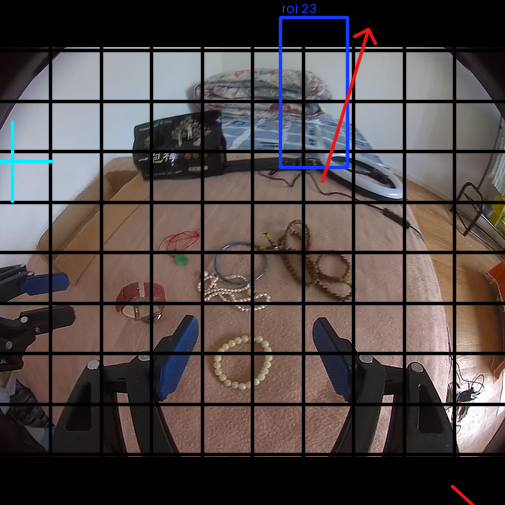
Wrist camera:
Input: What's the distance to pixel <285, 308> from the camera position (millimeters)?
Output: 217 millimeters
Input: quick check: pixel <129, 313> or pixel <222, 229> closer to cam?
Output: pixel <129, 313>
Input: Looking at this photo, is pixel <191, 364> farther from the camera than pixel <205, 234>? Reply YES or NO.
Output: NO
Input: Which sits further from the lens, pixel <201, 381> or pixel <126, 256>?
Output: pixel <126, 256>
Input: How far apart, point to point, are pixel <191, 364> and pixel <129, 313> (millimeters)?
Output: 96 millimeters
